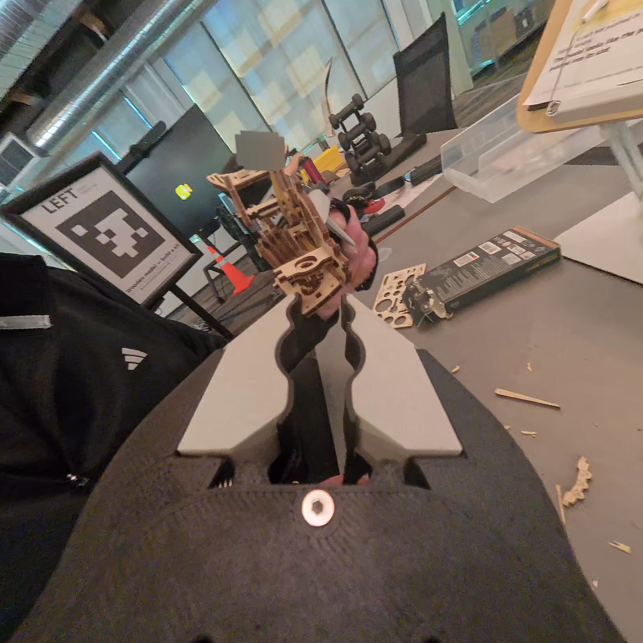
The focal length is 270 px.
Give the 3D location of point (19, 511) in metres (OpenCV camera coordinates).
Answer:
(-0.193, 0.121, 0.172)

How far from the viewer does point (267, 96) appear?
415.7 centimetres

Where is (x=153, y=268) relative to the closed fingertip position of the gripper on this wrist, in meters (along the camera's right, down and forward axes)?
(-0.435, -0.123, 0.547)

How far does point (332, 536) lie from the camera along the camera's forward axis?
4.6cm

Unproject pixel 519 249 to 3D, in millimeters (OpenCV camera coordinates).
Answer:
(279, -101, 380)

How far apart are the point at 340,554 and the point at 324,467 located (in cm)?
34.2

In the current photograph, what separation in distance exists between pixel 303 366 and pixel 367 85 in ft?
17.558

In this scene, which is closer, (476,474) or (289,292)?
(476,474)

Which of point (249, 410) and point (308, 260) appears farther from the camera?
point (308, 260)

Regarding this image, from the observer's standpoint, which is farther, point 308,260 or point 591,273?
point 591,273

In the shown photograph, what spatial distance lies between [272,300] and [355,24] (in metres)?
4.264

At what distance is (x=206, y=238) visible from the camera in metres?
3.634

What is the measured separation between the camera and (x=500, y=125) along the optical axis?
0.616m

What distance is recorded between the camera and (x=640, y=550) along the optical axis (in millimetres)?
175

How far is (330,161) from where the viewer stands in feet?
5.754

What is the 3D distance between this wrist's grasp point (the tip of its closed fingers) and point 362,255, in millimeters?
160

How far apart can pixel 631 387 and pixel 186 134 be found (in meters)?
3.998

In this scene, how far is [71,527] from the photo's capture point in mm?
185

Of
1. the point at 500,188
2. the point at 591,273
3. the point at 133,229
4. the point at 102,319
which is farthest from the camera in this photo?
the point at 133,229

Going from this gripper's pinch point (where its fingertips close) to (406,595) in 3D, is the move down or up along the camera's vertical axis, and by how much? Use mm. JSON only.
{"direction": "down", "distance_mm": 55}

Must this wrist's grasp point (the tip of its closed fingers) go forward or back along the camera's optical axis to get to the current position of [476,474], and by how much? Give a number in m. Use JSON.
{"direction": "back", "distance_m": 0.094}

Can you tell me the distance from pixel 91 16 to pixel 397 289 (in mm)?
4917

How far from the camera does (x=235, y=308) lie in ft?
11.269

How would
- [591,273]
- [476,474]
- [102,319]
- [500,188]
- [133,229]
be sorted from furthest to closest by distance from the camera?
[133,229] > [500,188] > [591,273] > [102,319] > [476,474]

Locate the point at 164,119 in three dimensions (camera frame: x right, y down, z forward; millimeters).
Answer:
(-2279, -2935, 3918)

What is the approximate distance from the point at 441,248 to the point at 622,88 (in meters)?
0.316

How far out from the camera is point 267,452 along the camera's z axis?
0.070 metres
